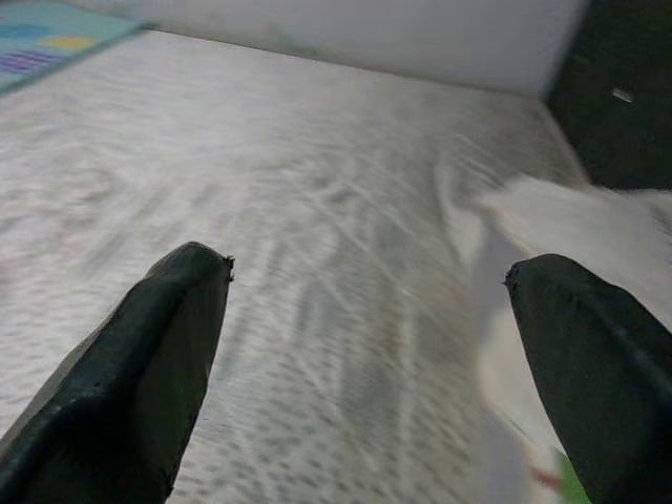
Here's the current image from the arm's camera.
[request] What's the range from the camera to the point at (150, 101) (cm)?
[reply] Roughly 95.7 centimetres.
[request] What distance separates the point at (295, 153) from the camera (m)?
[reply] 0.854 metres.
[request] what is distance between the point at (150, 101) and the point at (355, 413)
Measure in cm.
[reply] 83.3 centimetres
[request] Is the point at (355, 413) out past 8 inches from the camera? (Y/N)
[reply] Y
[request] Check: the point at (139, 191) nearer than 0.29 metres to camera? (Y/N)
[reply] N
